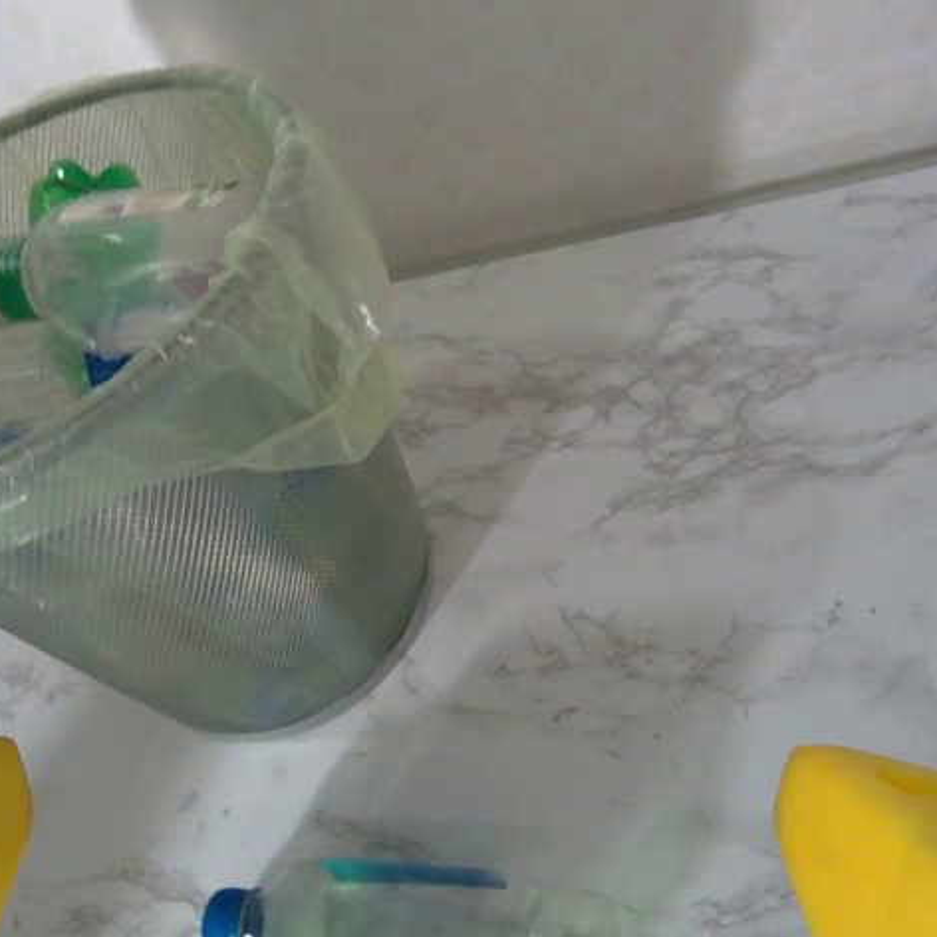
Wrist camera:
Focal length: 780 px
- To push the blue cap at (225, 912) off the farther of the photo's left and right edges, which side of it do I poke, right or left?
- Left
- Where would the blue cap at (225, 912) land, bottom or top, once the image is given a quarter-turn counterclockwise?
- Bottom
